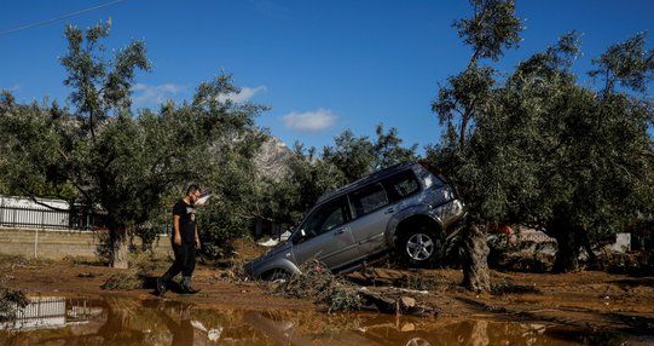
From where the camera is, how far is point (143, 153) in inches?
599

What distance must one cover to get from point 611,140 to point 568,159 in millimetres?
789

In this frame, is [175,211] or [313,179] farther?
[313,179]

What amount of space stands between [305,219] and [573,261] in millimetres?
10705

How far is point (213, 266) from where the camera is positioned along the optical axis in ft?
71.0

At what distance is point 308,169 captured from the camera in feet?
82.9

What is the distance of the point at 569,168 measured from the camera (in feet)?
36.5

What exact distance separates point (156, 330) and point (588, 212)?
11470 mm

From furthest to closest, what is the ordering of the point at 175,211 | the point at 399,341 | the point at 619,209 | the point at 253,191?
the point at 253,191
the point at 619,209
the point at 175,211
the point at 399,341

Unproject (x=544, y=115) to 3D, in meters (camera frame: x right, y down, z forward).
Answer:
(4.03, -1.06, 10.79)

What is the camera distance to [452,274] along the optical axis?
51.8 ft

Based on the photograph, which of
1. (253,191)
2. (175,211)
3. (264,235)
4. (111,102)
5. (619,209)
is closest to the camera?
(175,211)

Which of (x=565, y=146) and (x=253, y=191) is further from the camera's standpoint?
(x=253, y=191)

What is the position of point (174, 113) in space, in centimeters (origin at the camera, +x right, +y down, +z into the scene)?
(-427, -168, 1656)

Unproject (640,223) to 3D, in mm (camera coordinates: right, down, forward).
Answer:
(11891, 1906, 22111)

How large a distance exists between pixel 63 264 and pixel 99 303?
1060 centimetres

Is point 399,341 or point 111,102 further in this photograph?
point 111,102

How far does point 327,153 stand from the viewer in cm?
2536

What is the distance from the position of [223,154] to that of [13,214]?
15.1m

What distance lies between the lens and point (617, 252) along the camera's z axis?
20555mm

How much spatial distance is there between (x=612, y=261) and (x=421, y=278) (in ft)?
34.1

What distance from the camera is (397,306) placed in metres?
8.30

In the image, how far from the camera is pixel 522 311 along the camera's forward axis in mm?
8529
